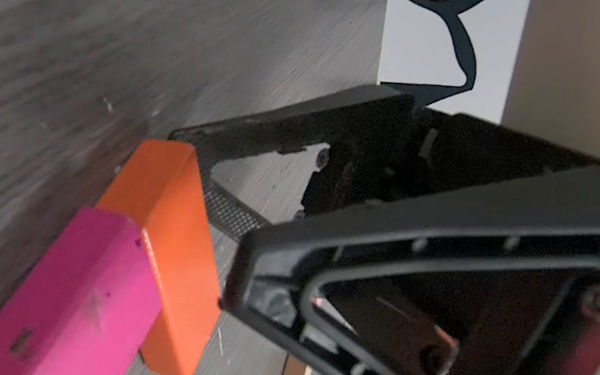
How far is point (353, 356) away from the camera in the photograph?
8.9cm

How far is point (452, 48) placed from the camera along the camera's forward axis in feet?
1.936

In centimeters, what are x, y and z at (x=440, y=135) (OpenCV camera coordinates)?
(3.5, -1.2, 15.3)

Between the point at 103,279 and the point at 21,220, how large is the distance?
0.061 ft

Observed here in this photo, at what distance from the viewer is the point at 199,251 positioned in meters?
0.129

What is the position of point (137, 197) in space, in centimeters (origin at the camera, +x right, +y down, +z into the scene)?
(-3.5, 0.2, 10.6)

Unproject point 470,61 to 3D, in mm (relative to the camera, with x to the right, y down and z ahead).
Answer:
(157, -112, 592)

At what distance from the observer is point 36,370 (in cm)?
7.1

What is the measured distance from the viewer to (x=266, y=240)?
0.252 feet

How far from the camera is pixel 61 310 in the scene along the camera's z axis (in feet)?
0.257

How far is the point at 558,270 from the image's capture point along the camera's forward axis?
9.7 centimetres

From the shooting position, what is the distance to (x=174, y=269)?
11.7cm

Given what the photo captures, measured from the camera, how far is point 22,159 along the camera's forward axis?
8.2 cm
